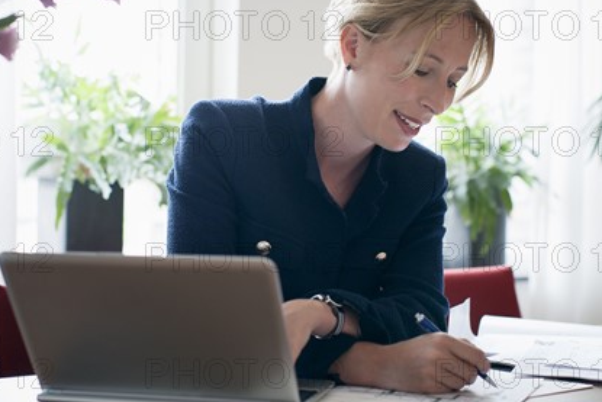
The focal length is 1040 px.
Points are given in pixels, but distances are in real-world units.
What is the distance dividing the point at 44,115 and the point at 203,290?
5.55 ft

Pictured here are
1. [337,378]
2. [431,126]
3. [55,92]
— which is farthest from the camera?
[431,126]

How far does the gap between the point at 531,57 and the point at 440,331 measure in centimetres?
237

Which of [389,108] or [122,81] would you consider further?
[122,81]

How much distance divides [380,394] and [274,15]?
5.77ft

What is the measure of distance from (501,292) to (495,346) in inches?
19.3

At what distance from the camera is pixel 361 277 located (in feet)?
6.04

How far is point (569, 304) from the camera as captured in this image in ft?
12.4

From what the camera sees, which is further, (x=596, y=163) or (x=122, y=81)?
(x=596, y=163)

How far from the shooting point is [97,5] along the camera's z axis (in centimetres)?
299

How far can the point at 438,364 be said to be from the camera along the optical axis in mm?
1475

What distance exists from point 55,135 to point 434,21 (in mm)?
1383

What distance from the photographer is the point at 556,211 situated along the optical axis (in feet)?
12.3

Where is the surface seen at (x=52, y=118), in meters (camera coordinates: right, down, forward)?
(-0.66, -0.22, 2.78)

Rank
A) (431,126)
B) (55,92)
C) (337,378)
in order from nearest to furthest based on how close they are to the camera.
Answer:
1. (337,378)
2. (55,92)
3. (431,126)

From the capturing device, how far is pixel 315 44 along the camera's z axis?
3.10m

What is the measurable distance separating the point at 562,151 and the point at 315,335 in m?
2.39

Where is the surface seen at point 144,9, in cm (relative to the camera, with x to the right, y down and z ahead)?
(-46, -57, 308)

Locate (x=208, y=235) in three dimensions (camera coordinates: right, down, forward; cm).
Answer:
(-15, 6, 168)

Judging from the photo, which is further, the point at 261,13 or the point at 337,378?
the point at 261,13

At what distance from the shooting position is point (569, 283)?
149 inches

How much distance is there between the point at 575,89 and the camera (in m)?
3.75

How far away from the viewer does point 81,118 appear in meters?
2.80
